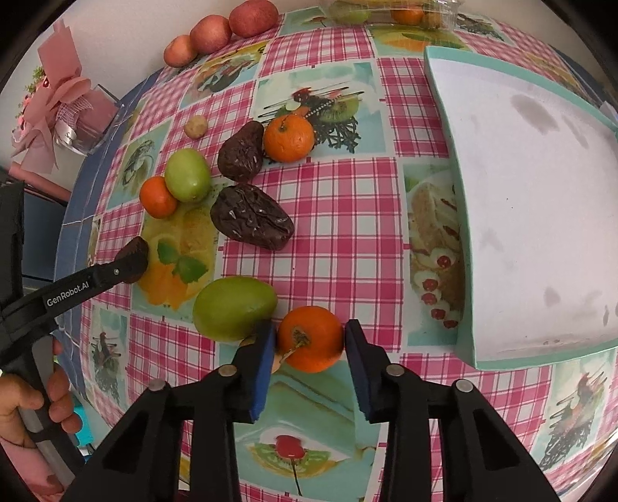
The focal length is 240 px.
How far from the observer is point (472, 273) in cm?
8.9

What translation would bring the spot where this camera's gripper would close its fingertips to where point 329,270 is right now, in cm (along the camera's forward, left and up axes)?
(1.3, -1.2, 3.4)

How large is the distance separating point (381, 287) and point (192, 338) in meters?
0.141

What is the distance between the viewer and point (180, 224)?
0.610 ft

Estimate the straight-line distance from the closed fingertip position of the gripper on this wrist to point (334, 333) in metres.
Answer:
0.020

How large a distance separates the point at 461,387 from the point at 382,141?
15.5cm

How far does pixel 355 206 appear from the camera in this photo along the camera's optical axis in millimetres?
144

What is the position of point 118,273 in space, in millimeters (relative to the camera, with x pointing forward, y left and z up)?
(151, 157, -7)

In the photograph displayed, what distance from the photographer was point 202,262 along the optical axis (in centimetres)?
17.1

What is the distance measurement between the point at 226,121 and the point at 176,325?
19.7cm

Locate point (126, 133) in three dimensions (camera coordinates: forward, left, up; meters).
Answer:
(0.275, 0.317, 0.231)

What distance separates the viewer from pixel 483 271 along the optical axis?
0.112m

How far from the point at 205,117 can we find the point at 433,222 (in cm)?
24.6

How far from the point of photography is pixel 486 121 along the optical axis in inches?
4.64

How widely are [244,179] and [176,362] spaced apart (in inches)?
6.12

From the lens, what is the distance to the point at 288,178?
16.1 cm

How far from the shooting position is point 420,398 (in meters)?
0.061

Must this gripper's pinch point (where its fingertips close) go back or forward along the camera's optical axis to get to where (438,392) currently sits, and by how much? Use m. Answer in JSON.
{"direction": "back", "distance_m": 0.061}

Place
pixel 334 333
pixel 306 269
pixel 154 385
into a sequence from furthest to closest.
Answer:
1. pixel 306 269
2. pixel 334 333
3. pixel 154 385

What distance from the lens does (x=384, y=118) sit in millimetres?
148

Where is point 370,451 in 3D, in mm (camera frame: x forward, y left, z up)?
(112, -39, -117)

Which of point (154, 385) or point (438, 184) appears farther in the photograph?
point (438, 184)

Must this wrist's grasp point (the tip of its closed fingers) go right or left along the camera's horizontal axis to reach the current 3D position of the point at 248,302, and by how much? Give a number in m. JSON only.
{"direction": "left", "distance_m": 0.033}

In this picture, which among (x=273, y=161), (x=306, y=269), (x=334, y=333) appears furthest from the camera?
(x=273, y=161)

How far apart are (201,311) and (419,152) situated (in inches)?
6.79

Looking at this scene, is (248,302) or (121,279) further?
(121,279)
